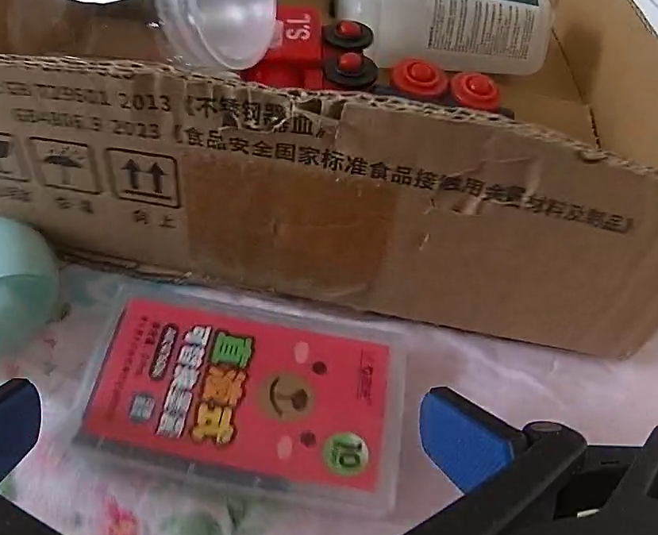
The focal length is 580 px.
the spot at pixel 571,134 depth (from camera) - 23.7 cm.
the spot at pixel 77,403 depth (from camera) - 15.3 cm.
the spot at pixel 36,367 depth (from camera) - 15.7 cm.
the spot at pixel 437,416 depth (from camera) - 12.7 cm.
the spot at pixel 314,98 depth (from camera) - 12.7 cm.
